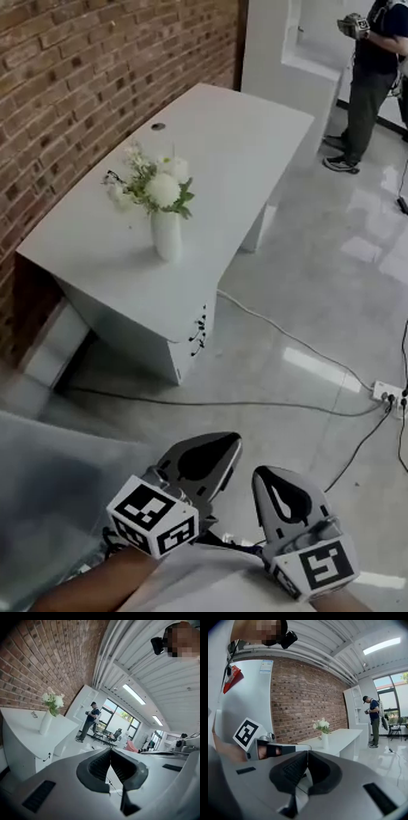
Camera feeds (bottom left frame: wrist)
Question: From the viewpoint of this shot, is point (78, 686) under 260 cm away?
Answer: Yes

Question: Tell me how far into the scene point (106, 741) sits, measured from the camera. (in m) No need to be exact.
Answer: The depth is 3.35 m.

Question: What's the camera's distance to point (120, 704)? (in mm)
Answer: Estimated at 3491 mm.

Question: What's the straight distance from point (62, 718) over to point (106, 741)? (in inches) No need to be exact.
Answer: ~111 in

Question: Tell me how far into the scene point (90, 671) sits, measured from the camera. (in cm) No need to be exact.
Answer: Somewhere near 160 cm.

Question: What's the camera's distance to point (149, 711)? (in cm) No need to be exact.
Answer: 267 cm or so.

